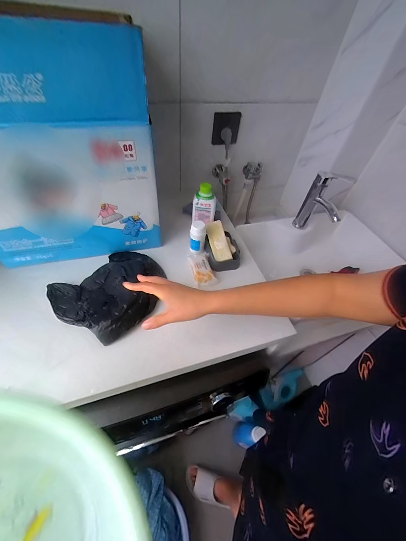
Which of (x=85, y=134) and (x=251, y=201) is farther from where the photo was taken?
(x=251, y=201)

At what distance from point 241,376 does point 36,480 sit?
0.384 m

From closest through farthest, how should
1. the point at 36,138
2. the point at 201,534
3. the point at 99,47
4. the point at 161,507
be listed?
the point at 99,47 → the point at 36,138 → the point at 161,507 → the point at 201,534

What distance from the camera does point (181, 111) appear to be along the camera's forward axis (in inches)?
25.54

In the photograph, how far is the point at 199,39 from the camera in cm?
63.7

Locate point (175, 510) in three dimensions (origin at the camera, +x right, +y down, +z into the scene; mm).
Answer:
(-103, 898, 851)

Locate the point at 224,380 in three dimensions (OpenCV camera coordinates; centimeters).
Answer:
(5.0, 25.3, 52.3)

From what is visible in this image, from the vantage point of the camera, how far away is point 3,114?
350 mm

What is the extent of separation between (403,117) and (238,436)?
1279 mm

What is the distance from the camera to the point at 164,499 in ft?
2.750

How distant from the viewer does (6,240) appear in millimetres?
501

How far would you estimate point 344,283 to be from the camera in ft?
1.141

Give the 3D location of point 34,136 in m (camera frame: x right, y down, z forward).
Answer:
(-0.285, -0.227, 0.385)

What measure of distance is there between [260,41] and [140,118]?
0.316 meters

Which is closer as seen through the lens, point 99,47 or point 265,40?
point 99,47

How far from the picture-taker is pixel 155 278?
44.1 centimetres

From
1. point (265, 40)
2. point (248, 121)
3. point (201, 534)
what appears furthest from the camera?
point (201, 534)

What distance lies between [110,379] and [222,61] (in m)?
0.852

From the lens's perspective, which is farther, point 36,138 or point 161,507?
point 161,507

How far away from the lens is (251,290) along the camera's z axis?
1.260ft

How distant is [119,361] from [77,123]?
434mm

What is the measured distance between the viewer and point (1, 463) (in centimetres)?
28.7

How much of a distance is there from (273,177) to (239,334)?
27.35 inches
